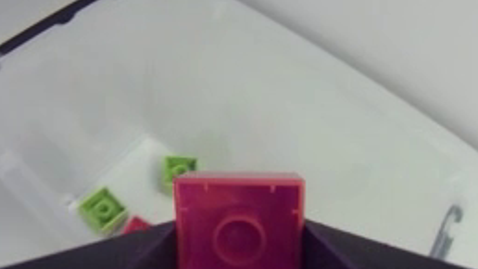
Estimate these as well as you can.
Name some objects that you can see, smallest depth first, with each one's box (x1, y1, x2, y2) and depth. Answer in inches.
1. green toy block: [80, 187, 128, 236], 13.6 in
2. green toy block: [161, 156, 196, 193], 15.2 in

